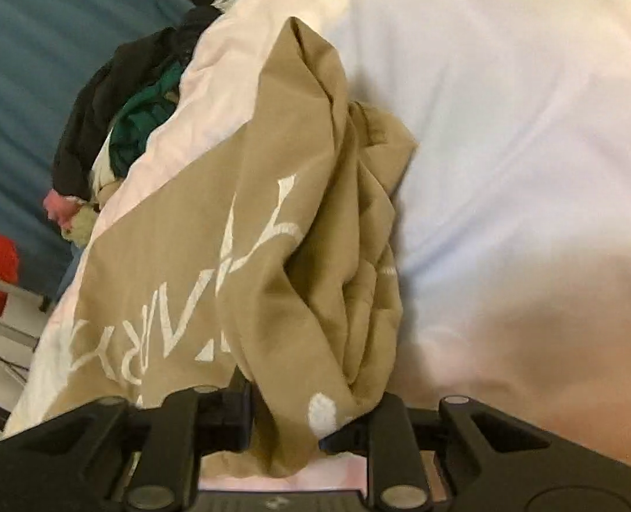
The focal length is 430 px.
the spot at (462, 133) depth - 14 centimetres
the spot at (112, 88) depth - 91 centimetres
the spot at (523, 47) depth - 14 centimetres
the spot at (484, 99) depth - 14 centimetres
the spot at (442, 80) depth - 16 centimetres
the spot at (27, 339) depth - 90 centimetres
